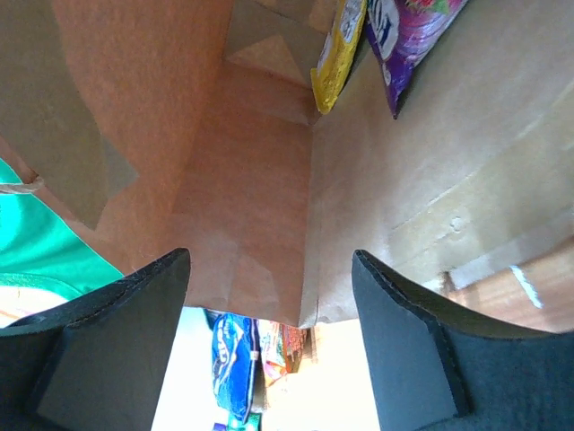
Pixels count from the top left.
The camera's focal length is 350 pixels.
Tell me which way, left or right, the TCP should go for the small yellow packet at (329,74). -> right
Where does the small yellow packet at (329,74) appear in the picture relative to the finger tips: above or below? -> above
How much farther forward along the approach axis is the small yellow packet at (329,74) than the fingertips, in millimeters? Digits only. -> 221
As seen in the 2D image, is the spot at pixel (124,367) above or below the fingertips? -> below
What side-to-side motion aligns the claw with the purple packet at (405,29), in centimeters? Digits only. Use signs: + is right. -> +7.8
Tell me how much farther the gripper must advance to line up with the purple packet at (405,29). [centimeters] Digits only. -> 13.2
